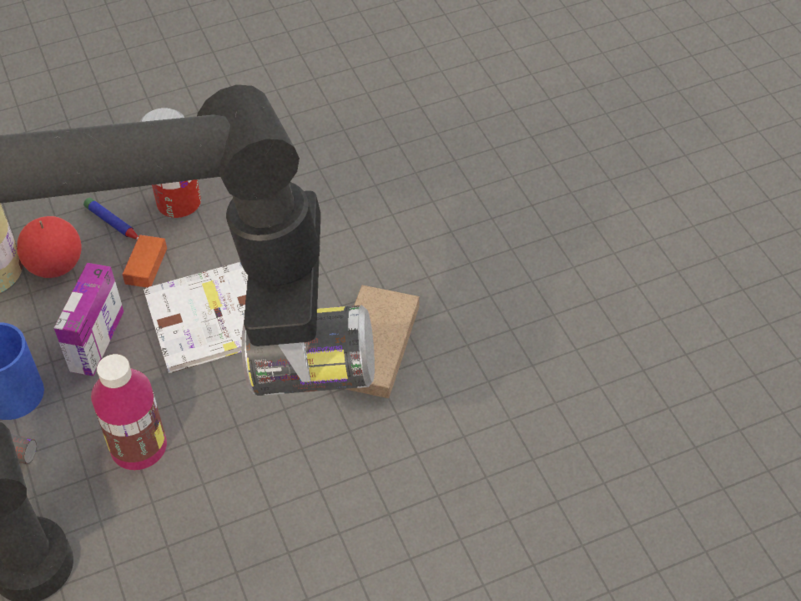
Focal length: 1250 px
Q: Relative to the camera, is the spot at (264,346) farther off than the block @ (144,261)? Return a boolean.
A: False
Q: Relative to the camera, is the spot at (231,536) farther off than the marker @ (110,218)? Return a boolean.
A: False
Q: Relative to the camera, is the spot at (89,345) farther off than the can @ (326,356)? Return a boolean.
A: True
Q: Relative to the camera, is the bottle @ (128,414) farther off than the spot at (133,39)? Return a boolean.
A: False
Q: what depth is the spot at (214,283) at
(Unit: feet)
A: It's 4.6 feet away.
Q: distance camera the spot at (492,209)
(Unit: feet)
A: Close to 4.9 feet.
